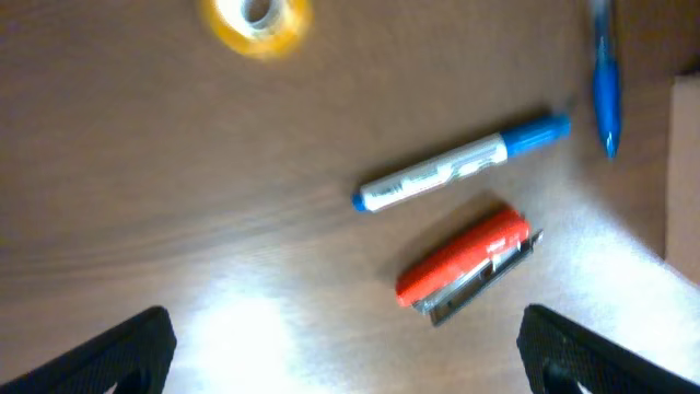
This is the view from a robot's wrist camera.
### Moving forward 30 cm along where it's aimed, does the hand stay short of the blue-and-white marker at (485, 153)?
no

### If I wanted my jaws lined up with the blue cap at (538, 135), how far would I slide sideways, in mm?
The left/right gap between the gripper fingers and the blue cap at (538, 135) measures 116 mm to the right.

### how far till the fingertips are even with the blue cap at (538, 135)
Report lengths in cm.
In the pointing direction, the distance still to close between the jaws and the blue cap at (538, 135) is 14.0 cm.

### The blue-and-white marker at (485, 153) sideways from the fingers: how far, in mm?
The arm's lateral step to align the jaws with the blue-and-white marker at (485, 153) is 84 mm to the right.

